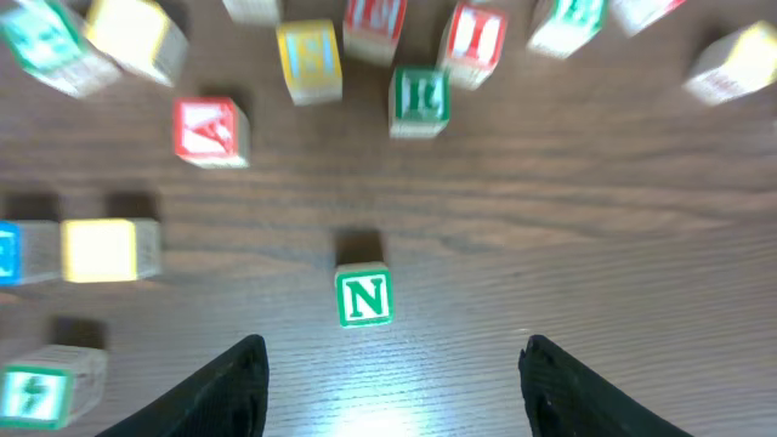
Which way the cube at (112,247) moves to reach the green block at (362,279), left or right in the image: right.
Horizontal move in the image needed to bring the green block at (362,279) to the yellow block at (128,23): left.
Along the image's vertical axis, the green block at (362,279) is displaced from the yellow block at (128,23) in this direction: down.
